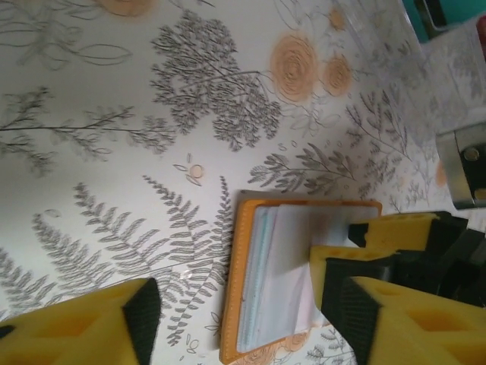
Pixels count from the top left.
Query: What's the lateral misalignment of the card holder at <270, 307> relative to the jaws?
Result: Right by 0.6 in.
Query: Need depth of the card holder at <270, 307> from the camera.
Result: 7.7 in.
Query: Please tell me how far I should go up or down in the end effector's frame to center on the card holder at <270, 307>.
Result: Down by 3.4 in.
